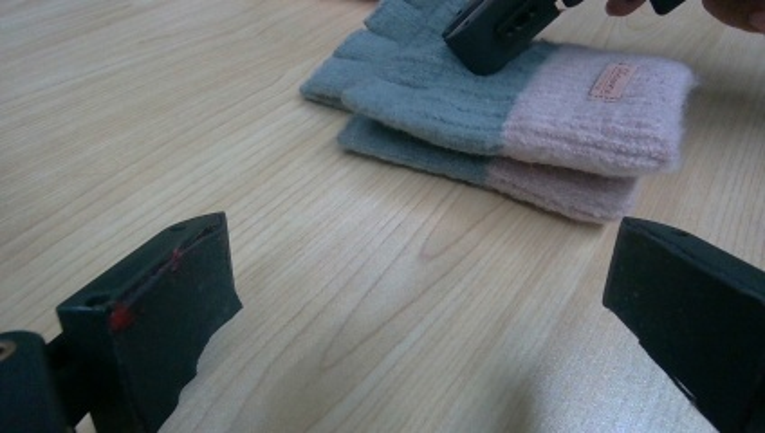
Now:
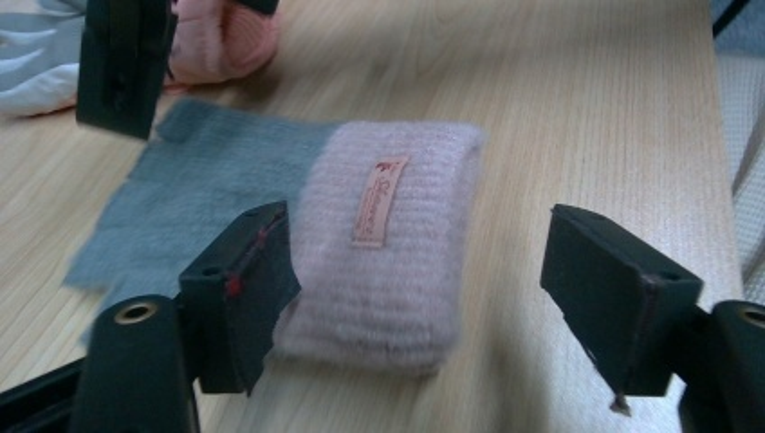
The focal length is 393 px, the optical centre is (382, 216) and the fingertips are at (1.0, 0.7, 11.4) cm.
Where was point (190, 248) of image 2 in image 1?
[429, 82]
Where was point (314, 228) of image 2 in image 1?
[551, 86]
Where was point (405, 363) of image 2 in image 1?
[581, 209]
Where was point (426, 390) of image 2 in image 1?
[592, 239]
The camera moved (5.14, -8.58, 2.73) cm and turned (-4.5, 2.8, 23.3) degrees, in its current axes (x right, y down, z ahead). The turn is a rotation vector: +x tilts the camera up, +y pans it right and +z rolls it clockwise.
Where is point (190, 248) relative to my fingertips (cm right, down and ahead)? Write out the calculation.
In image 1: (429, 82)
Lens distortion: small
With the camera's turn undone = (429, 82) rotated by (4.5, -2.8, -23.3) degrees = (347, 43)
Disparity in y = 43 − 248 = -205 px
Pixels from centre = 43 − 216 = -173 px
Depth = (focal length × move down − pixels from centre × move ahead) / disparity = (393 × (-8.58) − (-173) × 2.73) / (-205) = (-3371.94 − (-472.29)) / (-205) = -2899.65 / (-205) = 14.1 cm
Right of the camera = (x − centre x) × depth / focal length = (190 − 382) × 14.1 / 393 = -6.9 cm
Down from the camera = (y − centre y) × depth / focal length = (248 − 216) × 14.1 / 393 = 1.1 cm
From the fingertips = (right, down, depth) − fingertips = (-6.9, 1.1, 14.1) − (1.0, 0.7, 11.4) = (-7.9, 0.4, 2.7) cm
Would closing now pinch that exact spot? no
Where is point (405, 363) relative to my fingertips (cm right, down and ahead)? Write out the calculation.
In image 1: (581, 209)
Lens distortion: small
With the camera's turn undone = (581, 209) rotated by (4.5, -2.8, -23.3) degrees = (535, 106)
Disparity in y = 106 − 363 = -257 px
Pixels from centre = 106 − 216 = -110 px
Depth = (focal length × move down − pixels from centre × move ahead) / disparity = (393 × (-8.58) − (-110) × 2.73) / (-257) = (-3371.94 − (-300.3)) / (-257) = -3071.64 / (-257) = 12.0 cm
Right of the camera = (x − centre x) × depth / focal length = (405 − 382) × 12.0 / 393 = 0.7 cm
Down from the camera = (y − centre y) × depth / focal length = (363 − 216) × 12.0 / 393 = 4.5 cm
From the fingertips = (right, down, depth) − fingertips = (0.7, 4.5, 12.0) − (1.0, 0.7, 11.4) = (-0.3, 3.8, 0.6) cm
Would closing now pinch that exact spot? no
